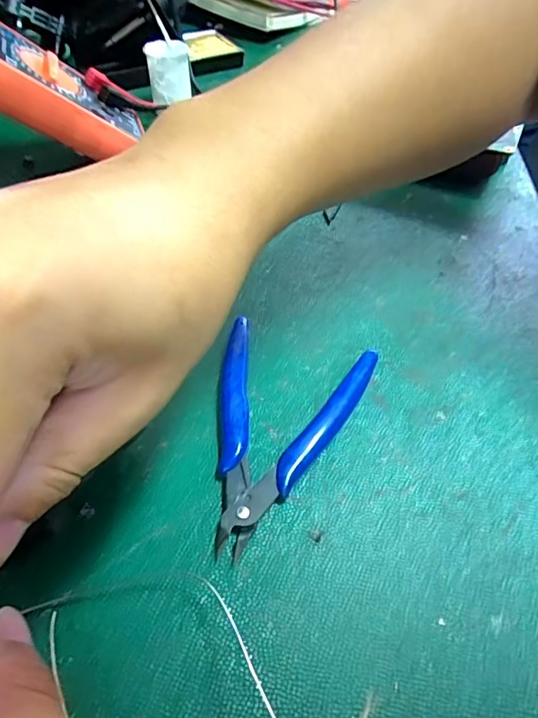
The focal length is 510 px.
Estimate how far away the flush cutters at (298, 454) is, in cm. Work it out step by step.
Edges: (374, 352), (215, 558)
Actual size ≈ 12.2 cm
Apparent size = sqrt((374 - 215)^2 + (558 - 352)^2) = 260 px
Distance from the camera = focal length * actual size / apparent size = 510 * 12.2 / 260 = 23.9 cm
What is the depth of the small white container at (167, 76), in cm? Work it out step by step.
Edges: (165, 40), (165, 105)
Actual size ≈ 5.7 cm
Apparent size = 105 - 40 = 65 px
Distance from the camera = focal length * actual size / apparent size = 510 * 5.7 / 65 = 44.7 cm
